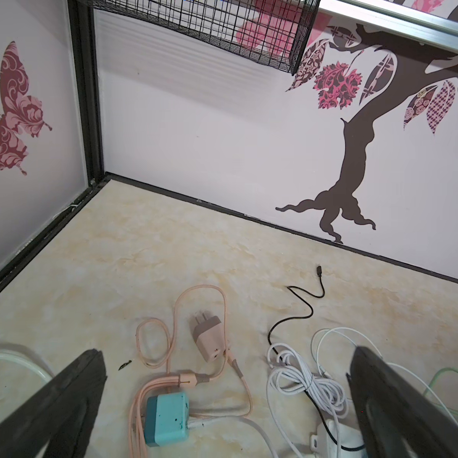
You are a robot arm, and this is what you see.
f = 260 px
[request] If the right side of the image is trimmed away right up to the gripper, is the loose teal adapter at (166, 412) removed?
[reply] No
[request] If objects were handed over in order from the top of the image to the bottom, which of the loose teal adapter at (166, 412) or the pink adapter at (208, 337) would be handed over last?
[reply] The loose teal adapter
